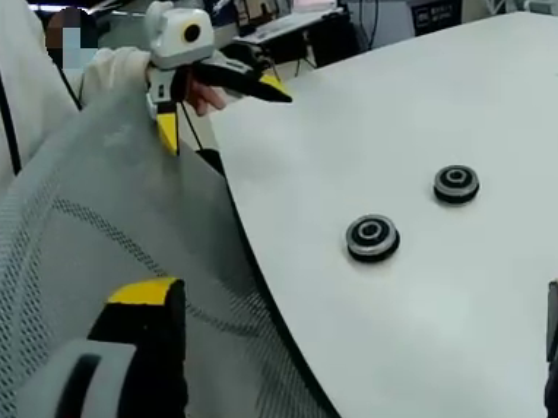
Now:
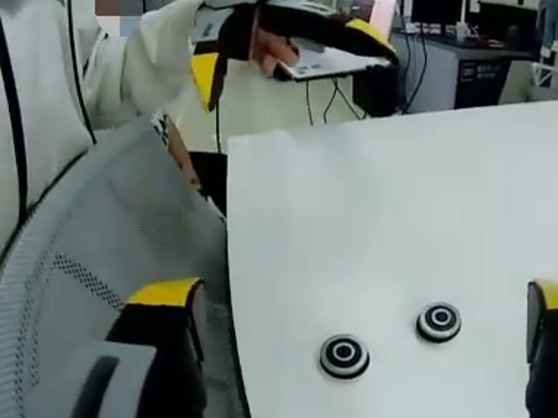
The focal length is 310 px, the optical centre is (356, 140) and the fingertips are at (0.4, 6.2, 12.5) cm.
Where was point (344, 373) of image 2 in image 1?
[374, 253]
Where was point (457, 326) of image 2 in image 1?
[475, 183]
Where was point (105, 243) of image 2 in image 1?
[104, 186]
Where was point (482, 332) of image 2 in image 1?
[500, 189]
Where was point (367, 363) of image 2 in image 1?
[397, 238]
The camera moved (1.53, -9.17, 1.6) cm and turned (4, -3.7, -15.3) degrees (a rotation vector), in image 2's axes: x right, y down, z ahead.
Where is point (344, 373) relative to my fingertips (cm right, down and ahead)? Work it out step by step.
In image 1: (374, 253)
Lens distortion: too large to triangulate
Depth ≈ 20.7 cm
Right of the camera ≈ -1.0 cm
Down from the camera ≈ 19.7 cm
From the fingertips = (right, down, depth) - fingertips = (-1.0, 19.7, 20.7) - (0.4, 6.2, 12.5) = (-1.4, 13.5, 8.2) cm
Between the fingers? no
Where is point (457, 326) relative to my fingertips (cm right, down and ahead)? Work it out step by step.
In image 1: (475, 183)
Lens distortion: too large to triangulate
Depth ≈ 24.6 cm
Right of the camera ≈ 9.7 cm
Down from the camera ≈ 17.9 cm
From the fingertips = (right, down, depth) - fingertips = (9.7, 17.9, 24.6) - (0.4, 6.2, 12.5) = (9.3, 11.7, 12.1) cm
Between the fingers? no
